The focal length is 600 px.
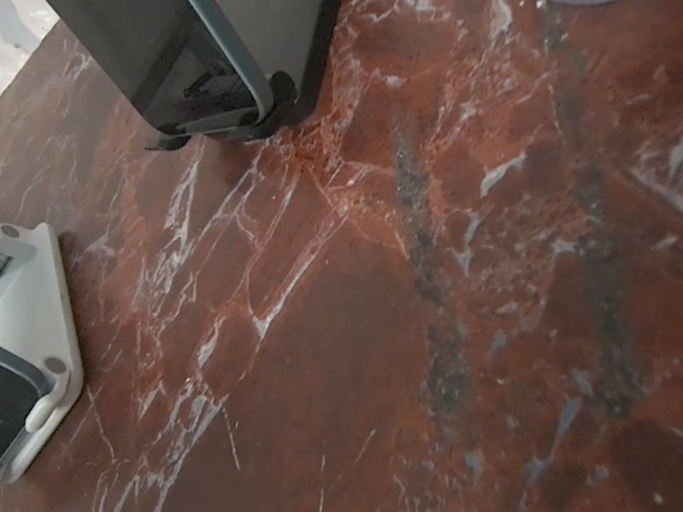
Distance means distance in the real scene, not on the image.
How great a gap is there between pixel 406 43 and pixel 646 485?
0.449ft

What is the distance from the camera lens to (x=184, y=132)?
22.9 cm

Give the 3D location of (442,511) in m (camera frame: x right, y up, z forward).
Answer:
(0.024, -0.056, 0.145)

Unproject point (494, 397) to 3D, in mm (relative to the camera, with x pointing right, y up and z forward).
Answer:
(37, -31, 143)

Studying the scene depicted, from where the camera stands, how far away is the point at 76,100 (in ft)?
1.207

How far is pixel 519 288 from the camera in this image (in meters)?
0.145

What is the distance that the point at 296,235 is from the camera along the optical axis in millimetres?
204

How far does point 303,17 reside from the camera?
22.0 cm

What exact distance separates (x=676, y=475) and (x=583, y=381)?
0.93 inches

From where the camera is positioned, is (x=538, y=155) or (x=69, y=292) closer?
(x=538, y=155)

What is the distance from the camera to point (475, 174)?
0.162 metres

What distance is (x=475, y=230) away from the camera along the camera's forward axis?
158 mm

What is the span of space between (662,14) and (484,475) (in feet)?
0.364

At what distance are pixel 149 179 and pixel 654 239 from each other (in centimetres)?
22.1

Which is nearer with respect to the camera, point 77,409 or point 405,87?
point 405,87

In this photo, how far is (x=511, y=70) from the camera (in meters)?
0.163

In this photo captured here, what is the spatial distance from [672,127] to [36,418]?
24.0 centimetres

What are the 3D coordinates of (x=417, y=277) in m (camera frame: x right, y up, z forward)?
(0.021, -0.005, 0.167)

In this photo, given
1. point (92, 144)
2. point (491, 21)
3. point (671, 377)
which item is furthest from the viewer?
point (92, 144)

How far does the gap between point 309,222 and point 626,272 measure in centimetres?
10.4

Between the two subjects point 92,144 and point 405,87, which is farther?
point 92,144

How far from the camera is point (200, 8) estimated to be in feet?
0.571

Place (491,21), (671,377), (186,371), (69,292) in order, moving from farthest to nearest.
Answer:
(69,292) → (186,371) → (491,21) → (671,377)
